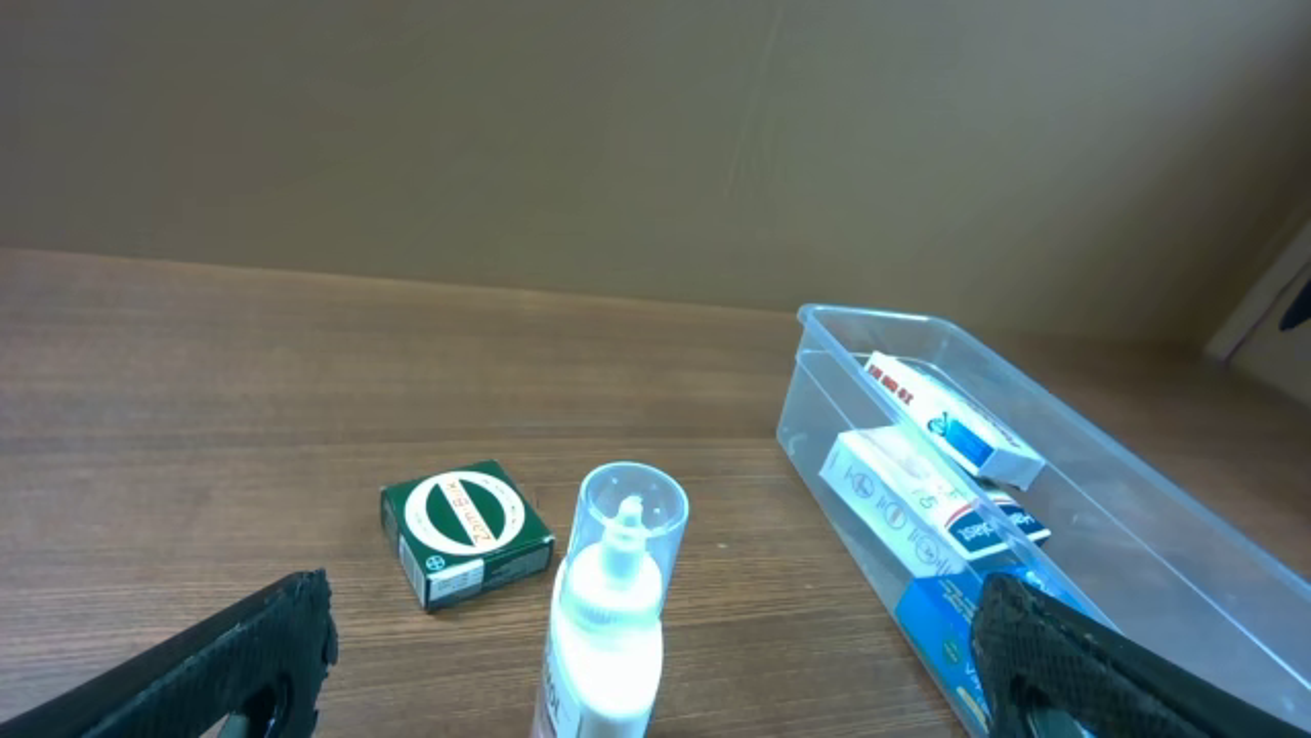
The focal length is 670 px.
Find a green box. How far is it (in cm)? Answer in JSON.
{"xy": [472, 536], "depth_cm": 31.0}
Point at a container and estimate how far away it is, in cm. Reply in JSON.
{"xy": [1162, 572], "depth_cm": 32.6}
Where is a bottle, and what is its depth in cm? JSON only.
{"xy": [629, 519], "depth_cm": 17.7}
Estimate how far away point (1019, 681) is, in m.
0.083
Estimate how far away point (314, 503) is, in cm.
33.9
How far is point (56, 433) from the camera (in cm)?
34.4
